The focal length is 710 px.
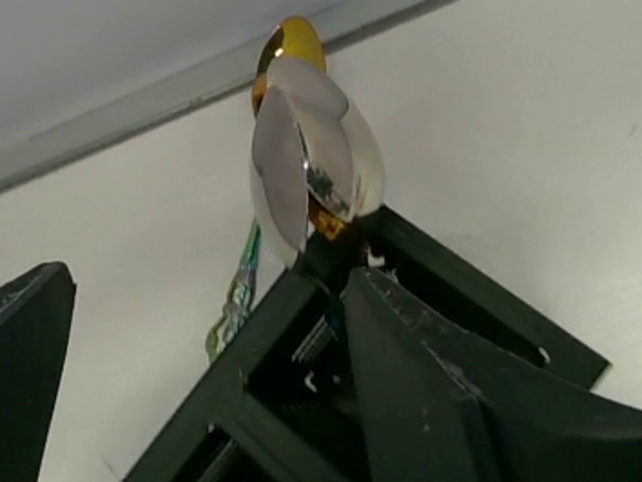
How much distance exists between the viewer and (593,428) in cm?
6.9

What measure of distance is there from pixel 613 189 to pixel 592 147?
24 millimetres

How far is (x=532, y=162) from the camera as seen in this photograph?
0.38m

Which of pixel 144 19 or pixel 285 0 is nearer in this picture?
pixel 144 19

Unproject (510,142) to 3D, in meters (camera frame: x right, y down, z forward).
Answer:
(0.099, -0.053, 0.387)

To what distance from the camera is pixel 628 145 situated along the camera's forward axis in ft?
1.23

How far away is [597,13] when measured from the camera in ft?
1.28

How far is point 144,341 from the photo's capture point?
40.8cm

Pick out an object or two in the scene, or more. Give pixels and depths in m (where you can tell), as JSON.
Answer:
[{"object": "black container", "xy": [260, 481]}, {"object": "silver spoon", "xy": [314, 162], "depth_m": 0.222}]

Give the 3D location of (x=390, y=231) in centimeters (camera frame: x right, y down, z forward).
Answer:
(2.4, -0.4, 25.9)

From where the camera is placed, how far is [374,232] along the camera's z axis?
259mm

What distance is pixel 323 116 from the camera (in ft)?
0.74

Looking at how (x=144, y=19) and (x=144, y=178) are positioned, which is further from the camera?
(x=144, y=178)

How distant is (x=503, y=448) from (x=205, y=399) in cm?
20.5

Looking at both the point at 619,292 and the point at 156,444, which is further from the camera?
the point at 619,292

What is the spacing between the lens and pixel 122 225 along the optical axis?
425 mm

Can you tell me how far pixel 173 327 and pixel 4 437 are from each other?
0.30 meters

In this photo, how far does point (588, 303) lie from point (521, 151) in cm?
8.4
